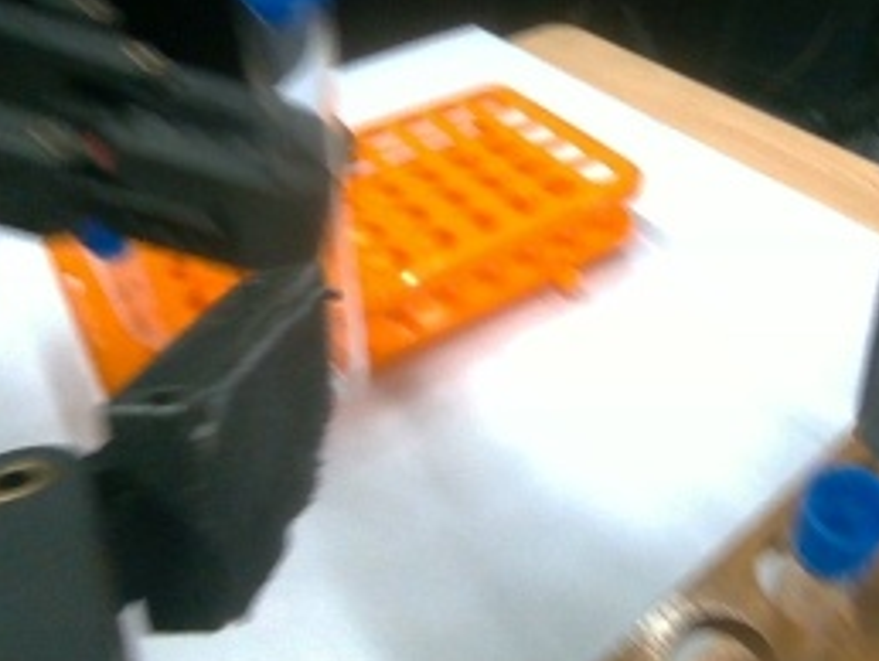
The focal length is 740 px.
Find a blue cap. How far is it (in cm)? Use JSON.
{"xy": [846, 516], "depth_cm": 12.9}
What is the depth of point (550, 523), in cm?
26.5
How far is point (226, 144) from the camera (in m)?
0.133
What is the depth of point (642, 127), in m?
0.484
